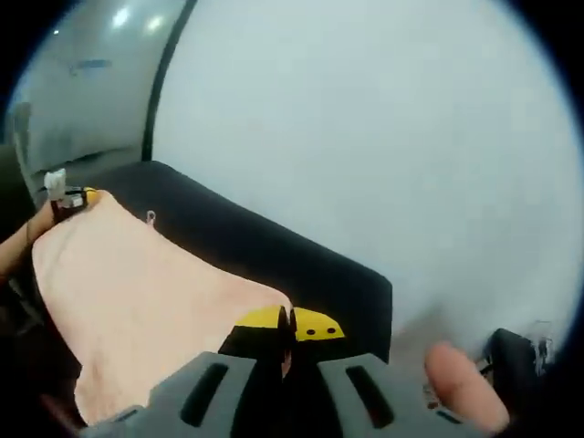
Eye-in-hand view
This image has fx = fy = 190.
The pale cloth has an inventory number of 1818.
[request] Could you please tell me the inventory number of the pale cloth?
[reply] 1818
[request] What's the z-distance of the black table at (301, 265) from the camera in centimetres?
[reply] roughly 45 cm
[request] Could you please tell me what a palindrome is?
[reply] A palindrome is a word or phrase that reads the same forwards and backwards, such as "level".
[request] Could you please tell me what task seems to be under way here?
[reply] Handling or spreading a cloth
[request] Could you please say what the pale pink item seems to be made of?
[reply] It seems to be made of soft fabric, like a towel.
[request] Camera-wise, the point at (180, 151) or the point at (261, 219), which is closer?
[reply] the point at (261, 219)
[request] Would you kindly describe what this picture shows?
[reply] A wide-angle view from a gripper shows a pale pink cloth held out over a dark surface, with a plain whitish surface behind it and part of a hand or finger at the lower right.
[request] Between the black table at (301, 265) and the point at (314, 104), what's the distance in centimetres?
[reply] roughly 40 cm
